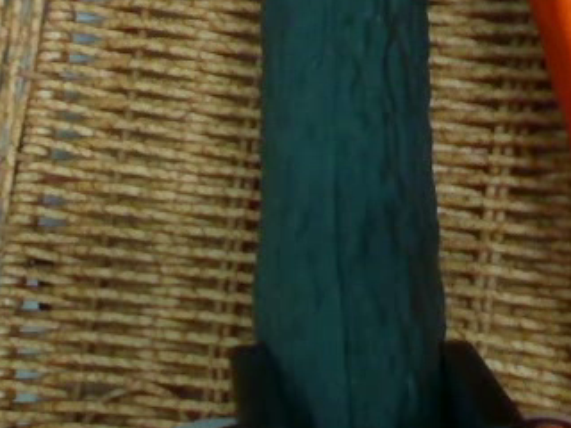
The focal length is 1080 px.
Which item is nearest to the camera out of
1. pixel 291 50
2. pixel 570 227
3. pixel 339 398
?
pixel 339 398

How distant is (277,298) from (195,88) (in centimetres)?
10.2

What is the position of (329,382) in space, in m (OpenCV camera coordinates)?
(0.007, 0.028, 0.176)

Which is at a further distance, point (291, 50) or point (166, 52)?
point (166, 52)

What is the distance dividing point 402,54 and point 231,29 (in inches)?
3.37

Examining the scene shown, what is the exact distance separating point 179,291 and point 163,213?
0.021 metres

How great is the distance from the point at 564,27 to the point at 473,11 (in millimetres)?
41

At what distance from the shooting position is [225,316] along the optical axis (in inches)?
10.22

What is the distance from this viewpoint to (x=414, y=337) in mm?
181

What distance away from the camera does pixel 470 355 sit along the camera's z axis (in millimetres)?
184

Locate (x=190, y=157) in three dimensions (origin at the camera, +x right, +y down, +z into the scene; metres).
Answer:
(-0.024, -0.014, 0.272)

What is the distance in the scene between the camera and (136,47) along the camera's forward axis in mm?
280

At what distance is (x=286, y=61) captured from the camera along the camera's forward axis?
0.203 metres

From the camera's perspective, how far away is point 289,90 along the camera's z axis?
0.200 metres

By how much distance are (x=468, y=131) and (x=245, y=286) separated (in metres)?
0.064

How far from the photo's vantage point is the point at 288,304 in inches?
7.31

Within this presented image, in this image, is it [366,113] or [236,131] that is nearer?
[366,113]

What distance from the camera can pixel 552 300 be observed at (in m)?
0.247

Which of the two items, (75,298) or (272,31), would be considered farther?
(75,298)

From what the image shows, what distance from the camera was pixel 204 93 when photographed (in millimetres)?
275

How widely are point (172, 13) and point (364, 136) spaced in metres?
0.106

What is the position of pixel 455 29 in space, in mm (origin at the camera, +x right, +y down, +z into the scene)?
(40, -44, 265)

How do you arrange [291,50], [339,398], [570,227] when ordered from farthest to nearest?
[570,227] > [291,50] > [339,398]
